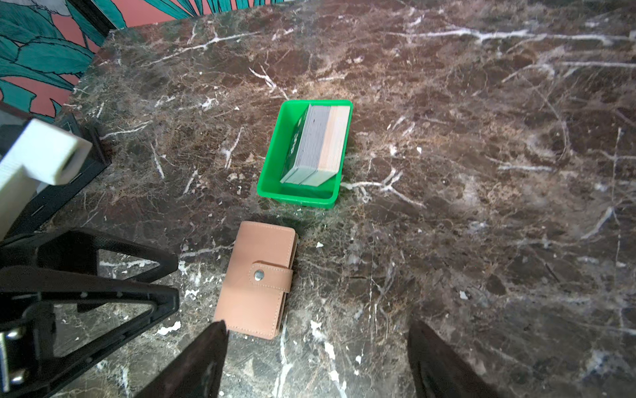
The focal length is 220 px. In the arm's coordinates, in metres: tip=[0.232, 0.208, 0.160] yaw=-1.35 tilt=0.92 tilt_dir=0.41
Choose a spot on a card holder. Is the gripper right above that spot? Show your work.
Card holder: at (256, 279)
Where the gripper would land: (348, 322)
Gap right in the picture ≈ -0.087 m
Gap up in the picture ≈ 0.039 m
Picture right, in the arm's axes = (cos(yaw), sin(yaw)) = (cos(-1.35), sin(-1.35)) = (0.219, -0.976)
Picture up, in the arm's axes = (-sin(yaw), cos(yaw)) = (0.976, 0.219)
Move = gap right × picture right + gap up × picture up = -0.087 × (0.219, -0.976) + 0.039 × (0.976, 0.219) = (0.019, 0.093) m
Target = tip + move = (0.232, 0.208) + (0.019, 0.093) = (0.251, 0.301) m
Length of the move = √(0.019² + 0.093²) = 0.095 m
Lined up (within 0.02 m)? 0.095 ≥ 0.02, so no
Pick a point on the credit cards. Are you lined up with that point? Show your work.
Credit cards: at (318, 145)
Where the gripper would land: (348, 322)
Gap right in the picture ≈ -0.018 m
Gap up in the picture ≈ 0.173 m
Picture right, in the arm's axes = (cos(yaw), sin(yaw)) = (cos(-1.35), sin(-1.35)) = (0.219, -0.976)
Picture up, in the arm's axes = (-sin(yaw), cos(yaw)) = (0.976, 0.219)
Move = gap right × picture right + gap up × picture up = -0.018 × (0.219, -0.976) + 0.173 × (0.976, 0.219) = (0.165, 0.055) m
Target = tip + move = (0.232, 0.208) + (0.165, 0.055) = (0.397, 0.263) m
Length of the move = √(0.165² + 0.055²) = 0.174 m
Lined up (within 0.02 m)? 0.174 ≥ 0.02, so no
